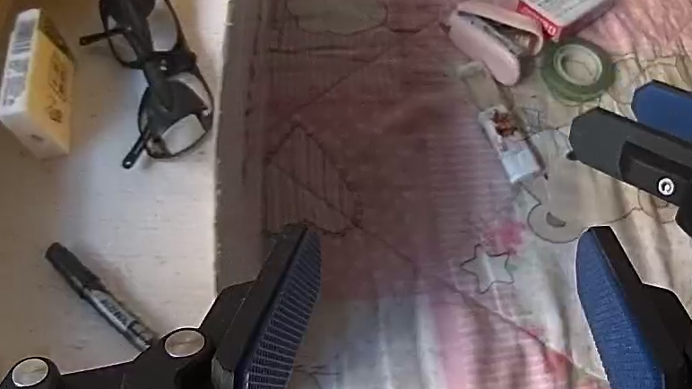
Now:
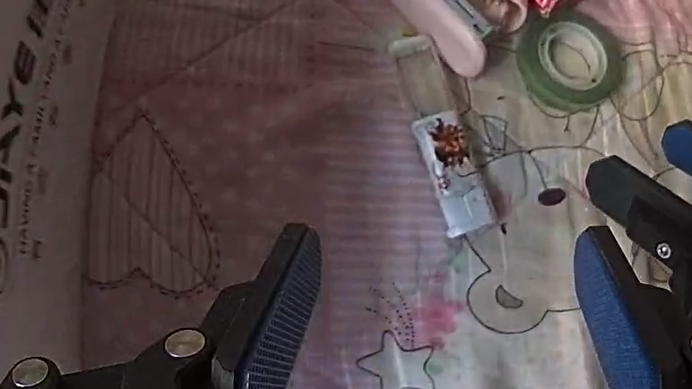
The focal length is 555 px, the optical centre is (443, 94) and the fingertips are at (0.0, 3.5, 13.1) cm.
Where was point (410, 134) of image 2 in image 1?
[478, 122]
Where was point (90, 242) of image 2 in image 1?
[267, 209]
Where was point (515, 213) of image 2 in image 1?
[552, 166]
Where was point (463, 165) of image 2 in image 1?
[514, 135]
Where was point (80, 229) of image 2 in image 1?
[259, 201]
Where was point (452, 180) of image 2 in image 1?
[508, 145]
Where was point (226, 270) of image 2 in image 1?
[367, 215]
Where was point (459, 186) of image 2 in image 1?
[513, 148]
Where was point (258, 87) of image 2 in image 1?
[375, 102]
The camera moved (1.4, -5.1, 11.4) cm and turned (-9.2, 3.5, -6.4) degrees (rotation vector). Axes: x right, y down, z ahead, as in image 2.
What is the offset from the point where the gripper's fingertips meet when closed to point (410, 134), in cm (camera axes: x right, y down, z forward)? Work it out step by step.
Same point in image 1: (478, 122)
Lens distortion: small
Without the rotation = (478, 122) rotated by (9.2, -3.5, 6.4) degrees = (446, 35)
Disparity in y = 35 − 134 = -99 px
Pixels from centre = 35 − 94 = -59 px
Depth = (focal length × move down − pixels from centre × move ahead) / disparity = (555 × (-5.1) − (-59) × 11.4) / (-99) = (-2830.5 − (-672.6)) / (-99) = -2157.9 / (-99) = 21.8 cm
Right of the camera = (x − centre x) × depth / focal length = (410 − 443) × 21.8 / 555 = -1.3 cm
Down from the camera = (y − centre y) × depth / focal length = (134 − 94) × 21.8 / 555 = 1.6 cm
From the fingertips = (right, down, depth) − fingertips = (-1.3, 1.6, 21.8) − (0.0, 3.5, 13.1) = (-1.3, -1.9, 8.7) cm
Between the fingers? no
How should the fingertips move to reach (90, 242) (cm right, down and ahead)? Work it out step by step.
Same point in image 1: (267, 209)
Lens distortion: too large to triangulate
Depth by eye ≈ 16.8 cm
Right of the camera ≈ -13.0 cm
Down from the camera ≈ 5.4 cm
From the fingertips = (right, down, depth) − fingertips = (-13.0, 5.4, 16.8) − (0.0, 3.5, 13.1) = (-13.0, 1.9, 3.7) cm
Between the fingers? no
